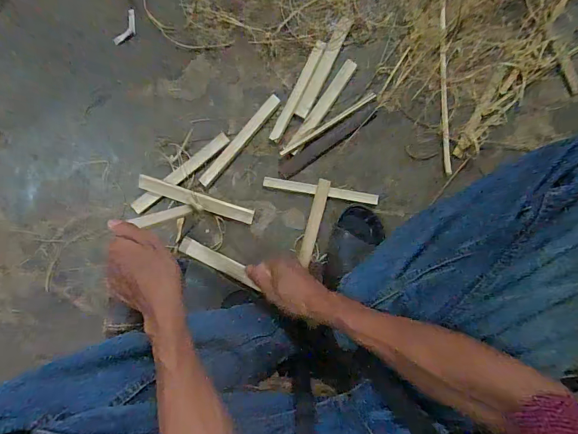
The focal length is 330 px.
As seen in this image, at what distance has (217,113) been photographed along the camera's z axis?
0.641 m

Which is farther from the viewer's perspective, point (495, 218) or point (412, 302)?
point (412, 302)

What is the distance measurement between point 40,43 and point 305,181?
0.584 metres

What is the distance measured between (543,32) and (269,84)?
1.756ft

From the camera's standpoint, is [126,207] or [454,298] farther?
[126,207]

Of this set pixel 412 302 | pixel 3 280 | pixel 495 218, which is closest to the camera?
pixel 495 218

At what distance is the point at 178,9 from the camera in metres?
0.657

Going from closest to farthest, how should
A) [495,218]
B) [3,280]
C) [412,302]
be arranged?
[495,218]
[412,302]
[3,280]

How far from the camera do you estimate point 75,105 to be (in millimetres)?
636

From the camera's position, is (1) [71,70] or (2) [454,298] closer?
(2) [454,298]

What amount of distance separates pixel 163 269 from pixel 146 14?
0.554m

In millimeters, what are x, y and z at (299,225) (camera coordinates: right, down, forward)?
(20, 16, 630)

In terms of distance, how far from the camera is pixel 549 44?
2.066 ft

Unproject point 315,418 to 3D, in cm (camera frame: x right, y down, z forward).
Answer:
(3.1, 23.4, 38.1)

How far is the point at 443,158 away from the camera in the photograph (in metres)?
0.642

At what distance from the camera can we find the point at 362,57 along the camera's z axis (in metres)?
0.645

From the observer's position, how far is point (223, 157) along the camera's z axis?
0.632 metres

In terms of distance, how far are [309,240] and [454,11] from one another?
0.530m

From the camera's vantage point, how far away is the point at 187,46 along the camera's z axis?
2.135ft

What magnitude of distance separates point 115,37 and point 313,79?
387mm

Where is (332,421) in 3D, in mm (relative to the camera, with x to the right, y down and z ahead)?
(49, 231, 372)

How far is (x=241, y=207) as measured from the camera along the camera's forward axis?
62.4 cm

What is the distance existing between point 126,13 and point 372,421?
79.6 centimetres
